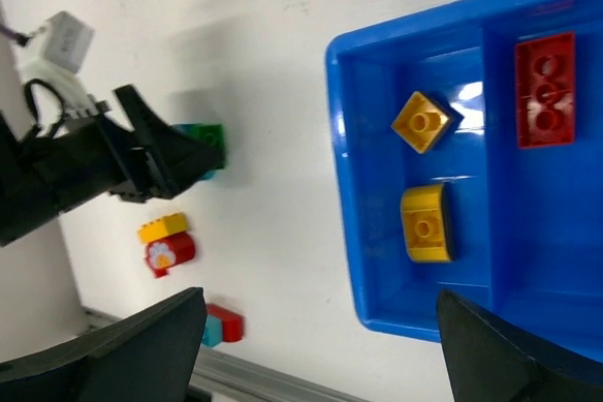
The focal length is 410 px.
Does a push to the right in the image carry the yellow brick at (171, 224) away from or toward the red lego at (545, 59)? toward
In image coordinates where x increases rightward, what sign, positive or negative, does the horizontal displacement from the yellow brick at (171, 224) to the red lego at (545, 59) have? positive
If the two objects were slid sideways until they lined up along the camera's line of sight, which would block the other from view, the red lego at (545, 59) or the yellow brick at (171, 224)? the red lego
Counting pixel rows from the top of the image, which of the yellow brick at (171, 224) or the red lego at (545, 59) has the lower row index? the red lego
